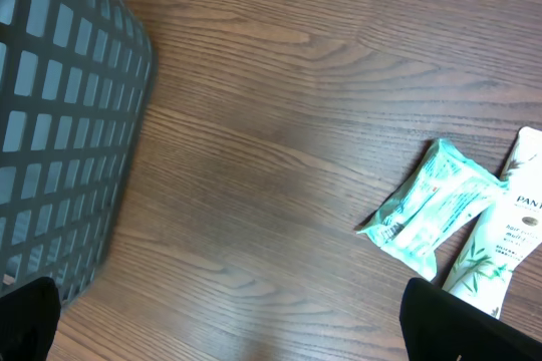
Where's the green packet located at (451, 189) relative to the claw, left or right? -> My answer: right.
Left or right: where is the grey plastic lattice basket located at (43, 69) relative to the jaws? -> That's left.
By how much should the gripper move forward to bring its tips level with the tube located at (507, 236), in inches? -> Around 7.4 inches forward.
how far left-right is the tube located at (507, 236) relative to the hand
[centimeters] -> Roughly 27.5 centimeters to the right for the tube located at (507, 236).
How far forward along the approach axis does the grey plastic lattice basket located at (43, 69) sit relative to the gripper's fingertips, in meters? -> Around 0.145 meters to go.
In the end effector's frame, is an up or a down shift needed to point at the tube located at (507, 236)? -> In gripper coordinates, the vertical direction toward the tube located at (507, 236) is down.
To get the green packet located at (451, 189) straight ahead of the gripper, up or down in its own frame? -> In the gripper's own frame, pointing straight at the green packet located at (451, 189) requires the gripper to move down.
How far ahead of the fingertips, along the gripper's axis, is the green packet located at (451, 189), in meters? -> Around 0.205 meters to go.
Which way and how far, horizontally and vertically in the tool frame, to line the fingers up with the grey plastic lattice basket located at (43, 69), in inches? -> The sideways and vertical offset from the gripper's axis to the grey plastic lattice basket located at (43, 69) is 4.5 inches to the left and 1.8 inches up.
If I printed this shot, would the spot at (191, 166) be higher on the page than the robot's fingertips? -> Yes.
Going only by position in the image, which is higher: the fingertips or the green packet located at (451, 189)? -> The green packet located at (451, 189) is higher in the image.
